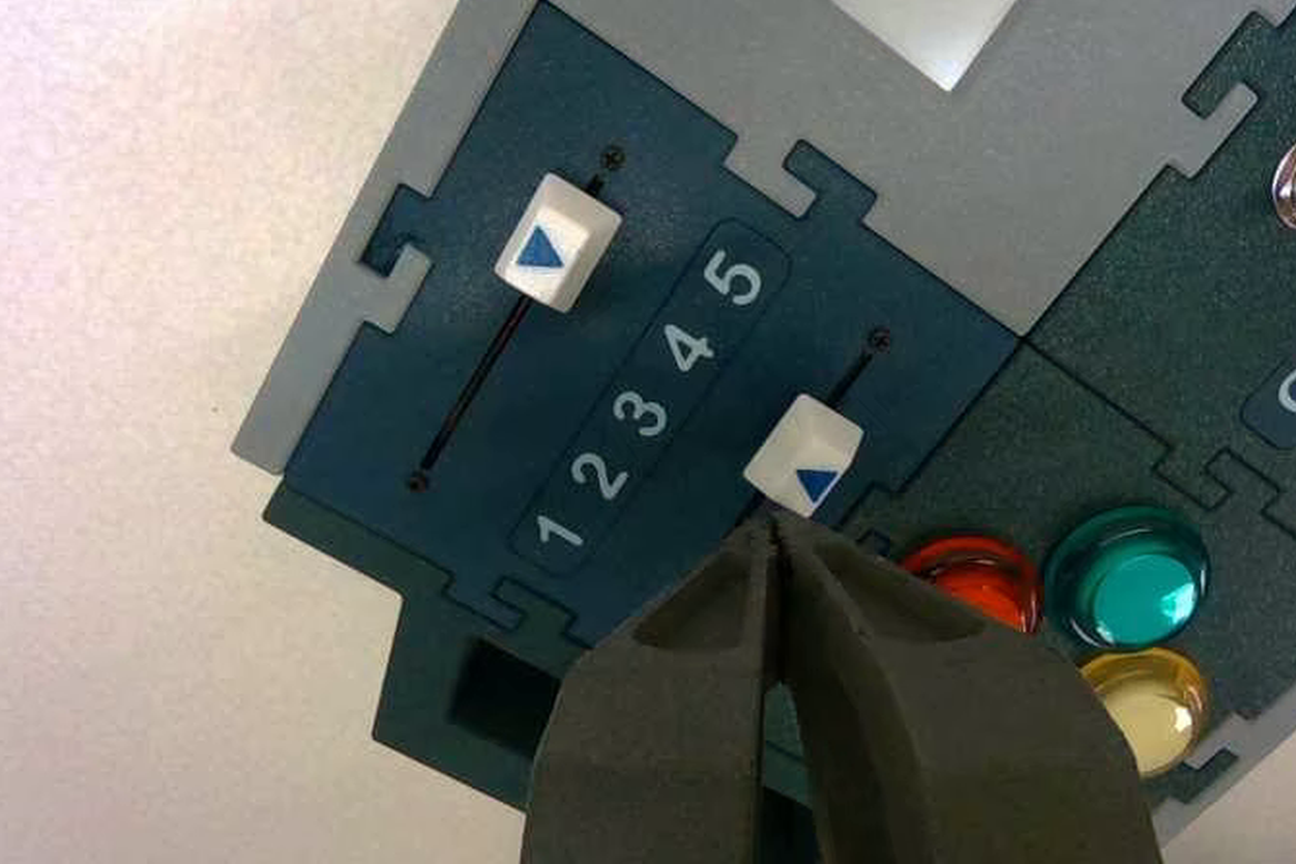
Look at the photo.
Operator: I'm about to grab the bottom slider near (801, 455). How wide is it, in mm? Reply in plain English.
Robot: Width-wise, the bottom slider near (801, 455) comes in at 14 mm.
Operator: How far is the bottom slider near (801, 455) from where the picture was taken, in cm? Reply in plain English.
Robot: The bottom slider near (801, 455) is at a depth of 14.2 cm.
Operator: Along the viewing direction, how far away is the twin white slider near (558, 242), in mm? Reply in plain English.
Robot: The twin white slider near (558, 242) sits 128 mm from the camera.
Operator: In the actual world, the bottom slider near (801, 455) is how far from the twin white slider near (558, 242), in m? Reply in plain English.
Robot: Between the bottom slider near (801, 455) and the twin white slider near (558, 242), the distance is 0.053 m.
